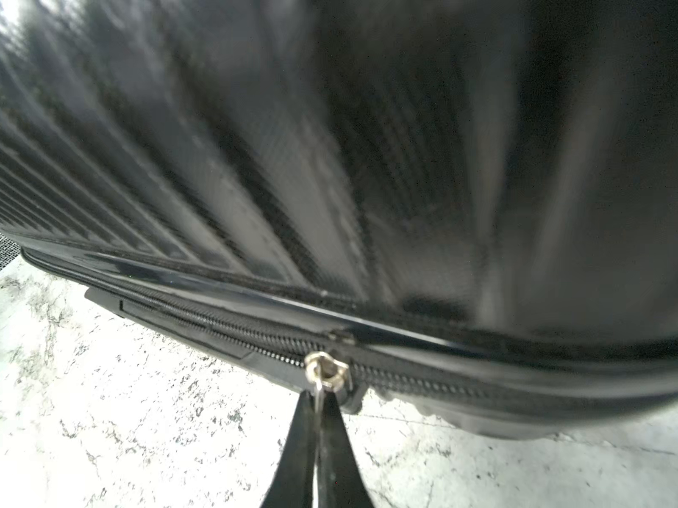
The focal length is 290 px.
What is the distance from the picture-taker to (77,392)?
26.3 cm

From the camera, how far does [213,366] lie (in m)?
0.234

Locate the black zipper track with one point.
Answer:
(229, 329)

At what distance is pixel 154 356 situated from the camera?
0.849 ft

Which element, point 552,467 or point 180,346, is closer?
point 552,467

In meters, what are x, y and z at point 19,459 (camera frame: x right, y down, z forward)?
(-0.288, 0.174, 0.239)

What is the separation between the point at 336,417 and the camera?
0.080 meters

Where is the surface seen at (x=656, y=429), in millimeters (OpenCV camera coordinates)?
(145, 75, 145)

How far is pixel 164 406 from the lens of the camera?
0.226 m

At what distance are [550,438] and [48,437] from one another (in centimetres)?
38.8

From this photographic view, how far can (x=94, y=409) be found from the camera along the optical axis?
24.5cm

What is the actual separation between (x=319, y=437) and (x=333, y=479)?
0.014 meters

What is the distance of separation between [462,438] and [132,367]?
282mm

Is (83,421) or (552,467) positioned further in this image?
(83,421)

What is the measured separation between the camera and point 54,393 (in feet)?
0.885

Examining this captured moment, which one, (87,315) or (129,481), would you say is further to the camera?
(87,315)

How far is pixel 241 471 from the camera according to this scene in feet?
0.605

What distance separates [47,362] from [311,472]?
1.332ft
